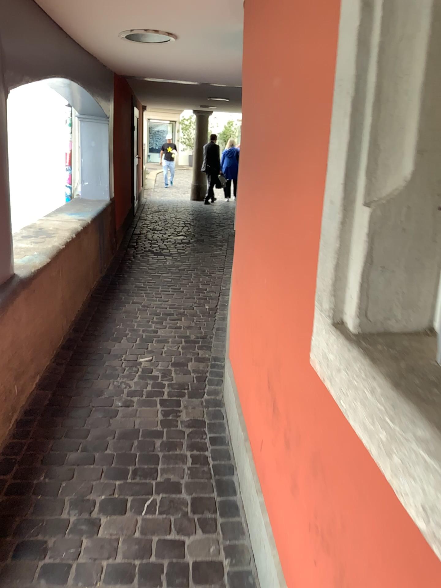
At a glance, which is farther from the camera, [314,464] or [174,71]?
[174,71]

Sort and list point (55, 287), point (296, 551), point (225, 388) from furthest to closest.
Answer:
point (55, 287) → point (225, 388) → point (296, 551)

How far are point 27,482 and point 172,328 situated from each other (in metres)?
1.73

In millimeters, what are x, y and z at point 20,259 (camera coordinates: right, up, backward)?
(-1119, 157, -2752)

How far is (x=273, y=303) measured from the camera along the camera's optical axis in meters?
1.56

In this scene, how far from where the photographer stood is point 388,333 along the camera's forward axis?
971 millimetres

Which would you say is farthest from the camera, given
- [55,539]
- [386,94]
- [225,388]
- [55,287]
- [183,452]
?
[55,287]

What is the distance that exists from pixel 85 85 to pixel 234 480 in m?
3.16

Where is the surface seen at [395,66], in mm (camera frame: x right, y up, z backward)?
(318, 401, -887)

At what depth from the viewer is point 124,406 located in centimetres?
242

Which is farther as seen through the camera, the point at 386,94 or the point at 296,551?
the point at 296,551

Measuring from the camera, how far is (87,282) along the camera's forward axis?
13.0ft

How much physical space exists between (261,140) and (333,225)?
31.4 inches

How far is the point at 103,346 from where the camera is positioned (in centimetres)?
309

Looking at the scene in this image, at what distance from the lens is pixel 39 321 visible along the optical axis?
2518 millimetres

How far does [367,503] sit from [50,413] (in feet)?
6.05

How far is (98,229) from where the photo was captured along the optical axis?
14.8 ft

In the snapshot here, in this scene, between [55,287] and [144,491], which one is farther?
[55,287]

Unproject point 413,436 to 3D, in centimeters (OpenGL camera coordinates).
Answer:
(27, -21, -68)

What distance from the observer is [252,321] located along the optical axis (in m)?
1.85

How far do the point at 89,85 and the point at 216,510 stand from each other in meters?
3.37

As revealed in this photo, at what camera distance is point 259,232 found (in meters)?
1.77

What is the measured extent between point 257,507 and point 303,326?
2.27 feet
